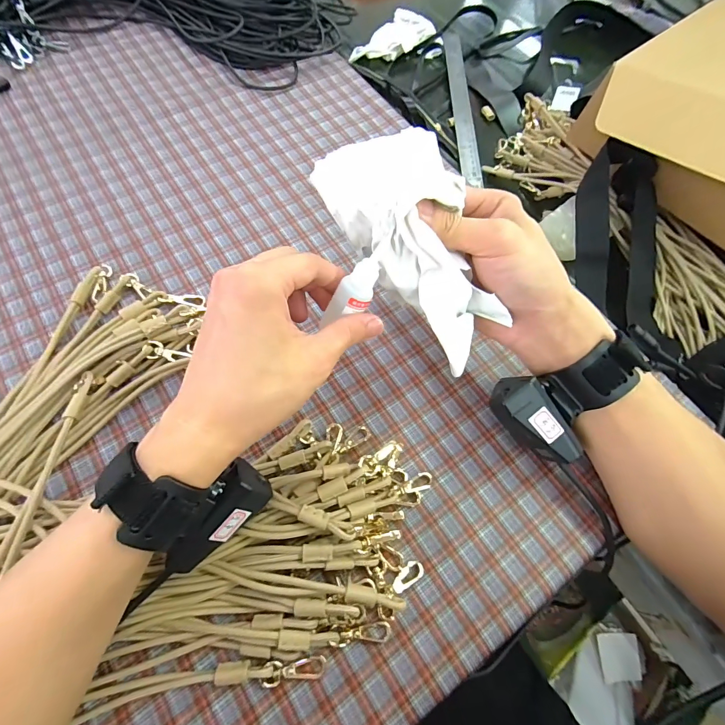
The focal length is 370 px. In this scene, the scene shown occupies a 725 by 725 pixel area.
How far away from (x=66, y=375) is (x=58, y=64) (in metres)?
0.444

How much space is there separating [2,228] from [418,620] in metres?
0.509

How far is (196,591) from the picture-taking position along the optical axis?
248mm

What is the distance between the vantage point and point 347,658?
9.65 inches

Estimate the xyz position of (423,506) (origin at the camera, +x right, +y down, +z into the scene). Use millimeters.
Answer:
(47, 111, 287)

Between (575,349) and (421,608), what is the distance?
0.681 feet

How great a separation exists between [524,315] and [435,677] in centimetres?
24.5

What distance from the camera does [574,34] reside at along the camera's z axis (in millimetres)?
680

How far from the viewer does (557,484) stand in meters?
0.301

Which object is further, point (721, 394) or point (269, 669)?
point (721, 394)

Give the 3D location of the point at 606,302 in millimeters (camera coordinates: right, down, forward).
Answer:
(274, -67, 418)

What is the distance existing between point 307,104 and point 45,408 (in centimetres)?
44.0

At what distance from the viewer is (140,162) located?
1.349ft

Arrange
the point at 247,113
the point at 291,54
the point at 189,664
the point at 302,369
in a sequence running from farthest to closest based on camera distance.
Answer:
the point at 291,54, the point at 247,113, the point at 189,664, the point at 302,369

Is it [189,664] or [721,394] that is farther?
[721,394]

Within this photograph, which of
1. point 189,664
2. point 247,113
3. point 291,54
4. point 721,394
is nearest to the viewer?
point 189,664

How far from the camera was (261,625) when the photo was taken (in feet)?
0.785

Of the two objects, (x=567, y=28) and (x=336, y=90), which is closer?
(x=336, y=90)

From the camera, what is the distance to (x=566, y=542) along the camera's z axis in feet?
0.929

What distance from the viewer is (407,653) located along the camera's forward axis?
0.249 m

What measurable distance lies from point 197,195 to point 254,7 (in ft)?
1.044

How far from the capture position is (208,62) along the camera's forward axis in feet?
1.608

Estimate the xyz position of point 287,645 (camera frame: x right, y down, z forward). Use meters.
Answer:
(-0.046, 0.174, 0.229)
